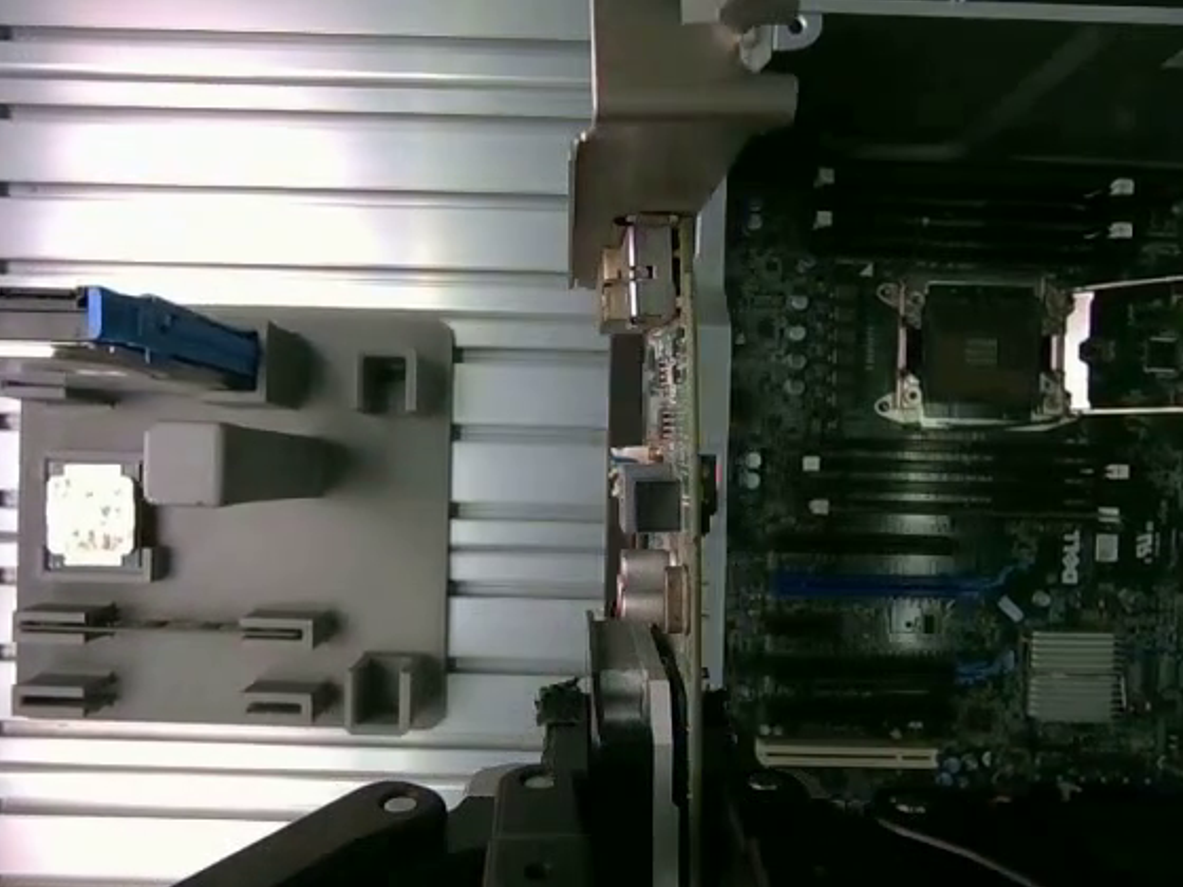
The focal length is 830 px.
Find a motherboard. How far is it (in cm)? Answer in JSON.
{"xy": [998, 550], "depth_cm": 40.8}
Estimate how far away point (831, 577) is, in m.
0.407
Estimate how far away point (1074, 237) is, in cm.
40.3
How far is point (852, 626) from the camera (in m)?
0.409
